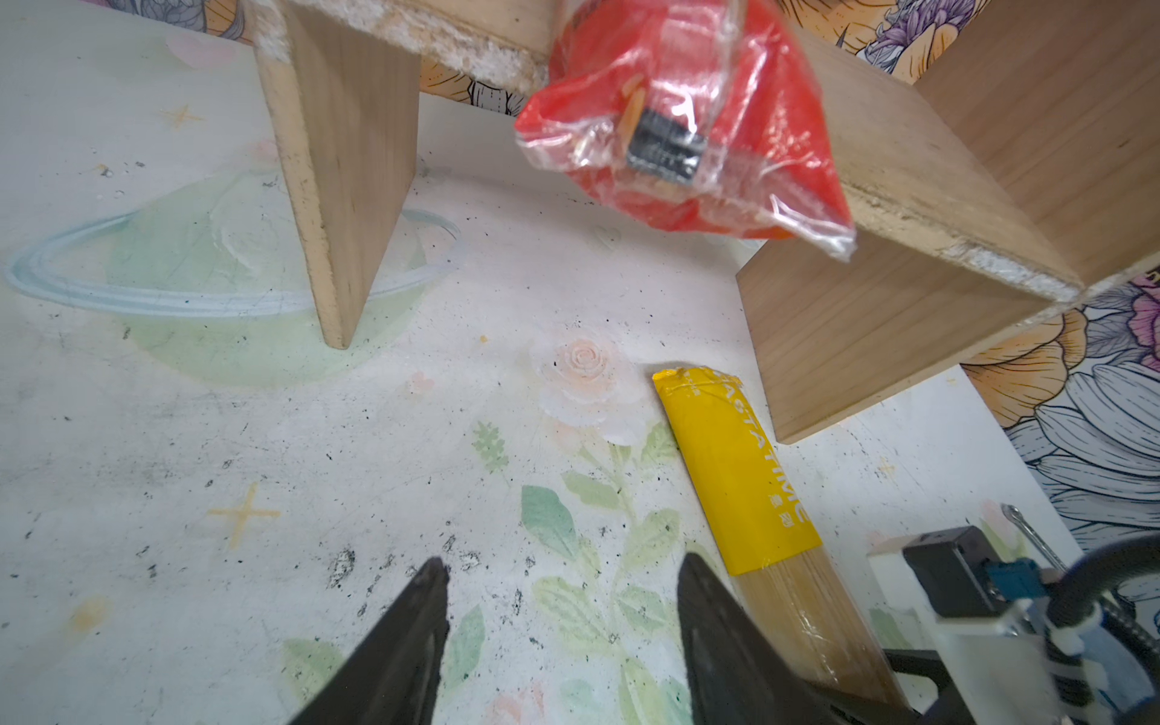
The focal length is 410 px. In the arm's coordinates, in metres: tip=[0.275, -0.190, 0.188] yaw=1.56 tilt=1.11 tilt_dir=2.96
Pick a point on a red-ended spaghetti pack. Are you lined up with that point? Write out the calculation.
Red-ended spaghetti pack: pixel (678, 119)
Where the gripper would land if it went straight down: (458, 629)
Error right in the picture ≈ 0.003 m
Error up in the picture ≈ 0.076 m
Picture right, in the arm's axes = (cos(yaw), sin(yaw)) = (cos(1.56), sin(1.56)) = (0.011, 1.000)
Picture up, in the arm's axes = (-sin(yaw), cos(yaw)) = (-1.000, 0.011)
Move = error right · picture right + error up · picture up = 0.003 · (0.011, 1.000) + 0.076 · (-1.000, 0.011) = (-0.076, 0.004) m
New position = tip + move = (0.275, -0.190) + (-0.076, 0.004) = (0.199, -0.186) m
Length of the move = √((-0.076)² + 0.004²) = 0.076 m
Lined up (within 0.02 m)? 0.076 ≥ 0.02, so no
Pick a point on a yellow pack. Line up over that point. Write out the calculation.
Yellow pack: pixel (755, 512)
Where the gripper would land if it went straight down: (458, 629)
Error right in the picture ≈ 0.202 m
Error up in the picture ≈ 0.068 m
Picture right, in the arm's axes = (cos(yaw), sin(yaw)) = (cos(1.56), sin(1.56)) = (0.011, 1.000)
Picture up, in the arm's axes = (-sin(yaw), cos(yaw)) = (-1.000, 0.011)
Move = error right · picture right + error up · picture up = 0.202 · (0.011, 1.000) + 0.068 · (-1.000, 0.011) = (-0.066, 0.203) m
New position = tip + move = (0.275, -0.190) + (-0.066, 0.203) = (0.209, 0.013) m
Length of the move = √((-0.066)² + 0.203²) = 0.213 m
Lined up before moving (within 0.02 m)? 0.213 ≥ 0.02, so no
